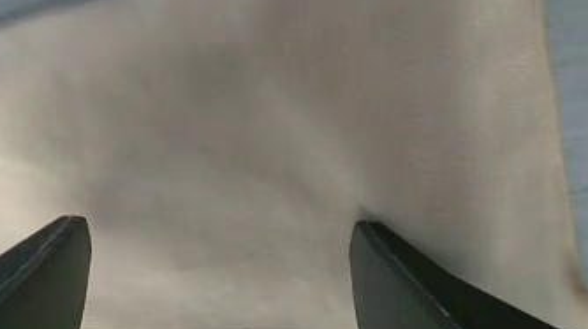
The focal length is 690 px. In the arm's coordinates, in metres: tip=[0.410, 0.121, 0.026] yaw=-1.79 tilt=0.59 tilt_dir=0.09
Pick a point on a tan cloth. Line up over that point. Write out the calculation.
Tan cloth: at (289, 85)
Spot straight below the gripper: (225, 218)
Gap right in the image ≈ 0.014 m
Gap up in the image ≈ 0.032 m
Image right, in the arm's axes = (cos(yaw), sin(yaw)) = (cos(-1.79), sin(-1.79)) = (-0.217, -0.976)
Image up, in the arm's axes = (-sin(yaw), cos(yaw)) = (0.976, -0.217)
Move = gap right · image right + gap up · image up = 0.014 · (-0.217, -0.976) + 0.032 · (0.976, -0.217) = (0.028, -0.021) m
Goal = tip + move = (0.410, 0.121) + (0.028, -0.021) = (0.438, 0.100) m
Length of the move = √(0.028² + (-0.021)²) = 0.035 m
Lined up before the move (within 0.02 m)? 0.035 ≥ 0.02, so no
